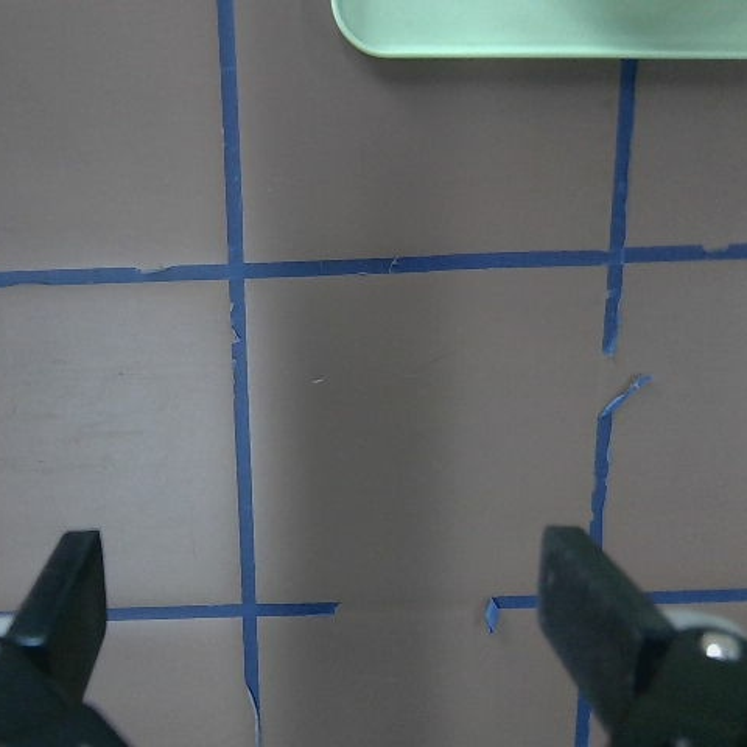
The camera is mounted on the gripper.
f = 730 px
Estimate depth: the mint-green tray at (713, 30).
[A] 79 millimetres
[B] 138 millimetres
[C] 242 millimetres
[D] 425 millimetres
[D] 425 millimetres
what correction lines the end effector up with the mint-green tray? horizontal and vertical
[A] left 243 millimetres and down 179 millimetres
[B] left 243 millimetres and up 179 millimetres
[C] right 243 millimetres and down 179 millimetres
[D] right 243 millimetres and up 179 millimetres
[D] right 243 millimetres and up 179 millimetres
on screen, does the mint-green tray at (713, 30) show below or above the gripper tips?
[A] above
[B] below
[A] above
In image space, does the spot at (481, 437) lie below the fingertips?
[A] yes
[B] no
[B] no
